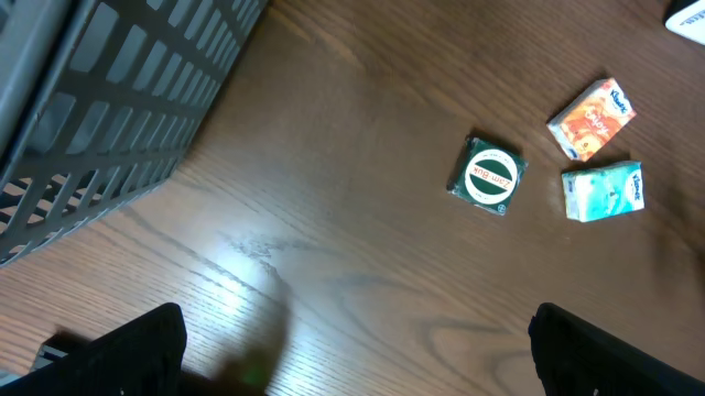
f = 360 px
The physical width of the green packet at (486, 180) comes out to 6.3 centimetres.
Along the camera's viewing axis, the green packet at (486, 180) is 36.3 centimetres out.
